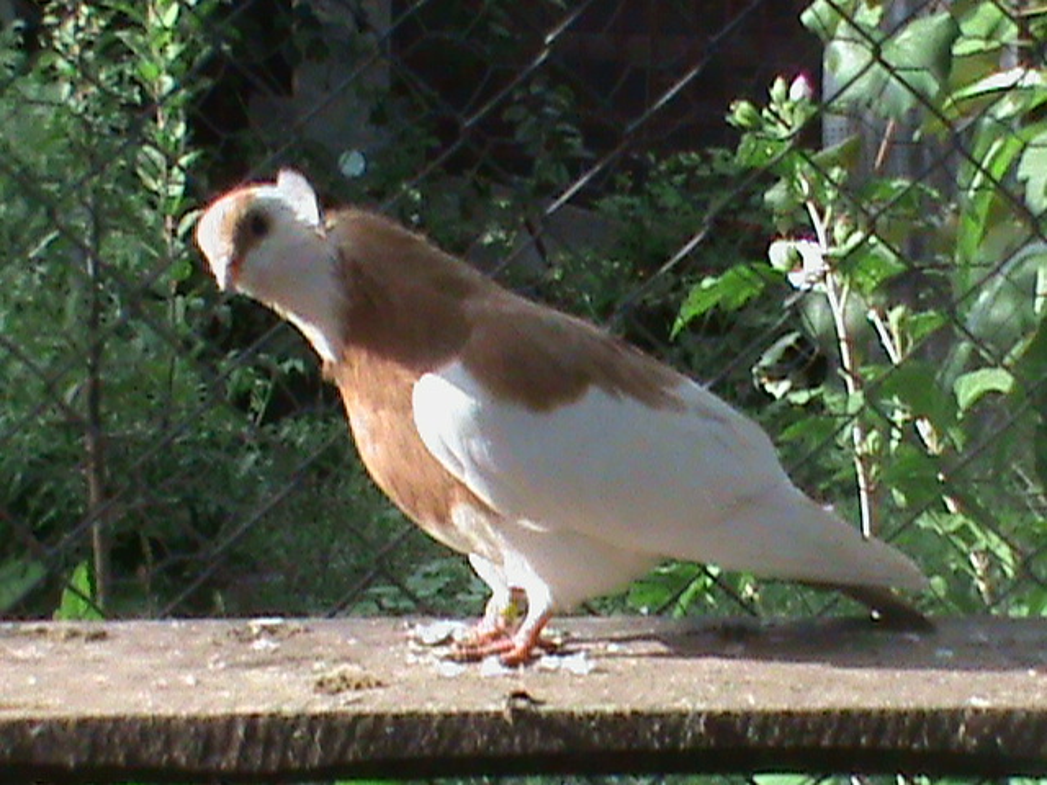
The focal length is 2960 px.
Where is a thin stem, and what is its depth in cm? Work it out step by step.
Position in the image: (848, 373)
Opposite edges: (808, 200), (874, 533)
Size in pixels = √((874 − 808)² + (533 − 200)²) = 339 px
True size ≈ 18.0 cm
Distance from the camera = focal length × true size ÷ size in pixels = 2960 × 18.0 ÷ 339 = 157.2 cm
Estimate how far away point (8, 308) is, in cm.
183.2
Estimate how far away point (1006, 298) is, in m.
1.511
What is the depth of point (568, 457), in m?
1.256
